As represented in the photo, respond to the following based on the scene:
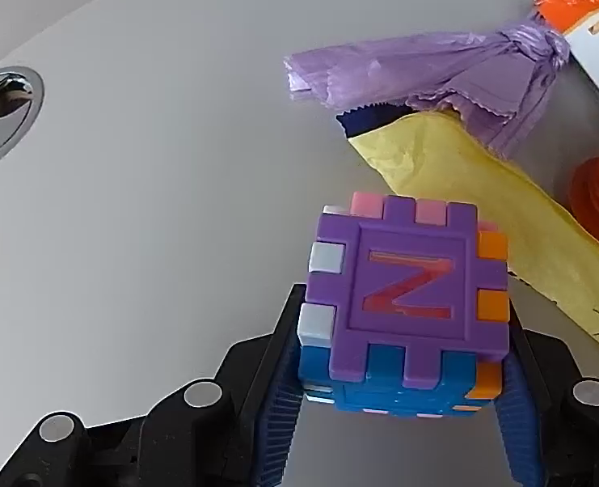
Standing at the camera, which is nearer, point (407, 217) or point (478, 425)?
point (407, 217)

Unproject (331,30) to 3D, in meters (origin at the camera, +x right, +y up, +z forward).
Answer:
(0.012, 0.095, 0.209)

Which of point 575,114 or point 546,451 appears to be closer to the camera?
point 546,451

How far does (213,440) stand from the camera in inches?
3.01

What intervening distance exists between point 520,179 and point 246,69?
0.12 metres

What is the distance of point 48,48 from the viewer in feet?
0.69

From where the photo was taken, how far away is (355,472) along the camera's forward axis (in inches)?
4.76

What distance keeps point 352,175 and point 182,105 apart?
0.241ft

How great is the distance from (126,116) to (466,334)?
15.5 cm

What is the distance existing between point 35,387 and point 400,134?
136mm

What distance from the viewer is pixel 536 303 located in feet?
0.46

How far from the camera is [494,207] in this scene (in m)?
0.13

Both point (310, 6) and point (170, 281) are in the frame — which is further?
point (310, 6)

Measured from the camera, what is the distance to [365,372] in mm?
85

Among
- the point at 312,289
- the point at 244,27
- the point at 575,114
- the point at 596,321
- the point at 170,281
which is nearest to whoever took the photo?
the point at 312,289

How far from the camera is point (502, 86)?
15.0 cm

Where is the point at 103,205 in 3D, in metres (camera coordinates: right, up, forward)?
(-0.069, 0.011, 0.164)

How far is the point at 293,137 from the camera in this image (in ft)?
0.58

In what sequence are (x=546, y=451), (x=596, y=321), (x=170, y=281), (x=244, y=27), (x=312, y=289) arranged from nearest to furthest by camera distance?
(x=546, y=451)
(x=312, y=289)
(x=596, y=321)
(x=170, y=281)
(x=244, y=27)

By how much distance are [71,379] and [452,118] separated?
0.451 ft

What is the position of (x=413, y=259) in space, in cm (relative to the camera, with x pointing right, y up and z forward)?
(2.2, -0.3, 9.4)

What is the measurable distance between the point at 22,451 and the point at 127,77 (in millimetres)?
166

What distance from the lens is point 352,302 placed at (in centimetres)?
9.1
